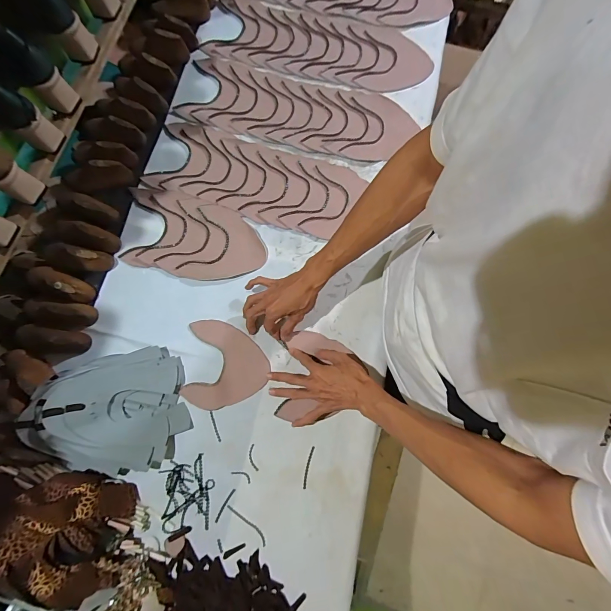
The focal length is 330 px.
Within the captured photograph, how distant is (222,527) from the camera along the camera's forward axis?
569 mm

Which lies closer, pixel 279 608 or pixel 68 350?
pixel 279 608

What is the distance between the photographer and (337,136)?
2.342ft

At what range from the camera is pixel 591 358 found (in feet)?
0.605

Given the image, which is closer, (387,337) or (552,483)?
(552,483)

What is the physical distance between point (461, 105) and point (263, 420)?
0.541m

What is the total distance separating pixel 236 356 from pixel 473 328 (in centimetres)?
44.1

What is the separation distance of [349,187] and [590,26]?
1.727ft

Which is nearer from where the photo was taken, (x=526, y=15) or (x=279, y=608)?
(x=526, y=15)

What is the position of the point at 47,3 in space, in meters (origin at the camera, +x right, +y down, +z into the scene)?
(-0.432, -0.506, 0.548)

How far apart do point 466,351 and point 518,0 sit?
26.9 centimetres

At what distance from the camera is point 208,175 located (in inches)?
27.39

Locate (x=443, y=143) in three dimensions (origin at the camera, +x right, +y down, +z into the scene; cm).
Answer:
(13.7, -16.0, 32.6)

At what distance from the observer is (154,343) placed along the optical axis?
62.7 centimetres

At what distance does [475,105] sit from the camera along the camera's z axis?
269 mm

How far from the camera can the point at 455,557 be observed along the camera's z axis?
1.391 m

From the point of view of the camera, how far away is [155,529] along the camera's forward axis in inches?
22.38

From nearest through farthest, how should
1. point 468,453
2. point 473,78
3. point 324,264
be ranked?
point 473,78
point 468,453
point 324,264

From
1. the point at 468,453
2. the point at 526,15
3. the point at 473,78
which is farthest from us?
the point at 468,453

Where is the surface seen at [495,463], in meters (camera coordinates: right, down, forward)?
(0.190, 0.158, 0.328)

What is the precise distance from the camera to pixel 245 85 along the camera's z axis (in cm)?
73.7

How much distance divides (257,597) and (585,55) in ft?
2.460

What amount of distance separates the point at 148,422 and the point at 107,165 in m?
0.506
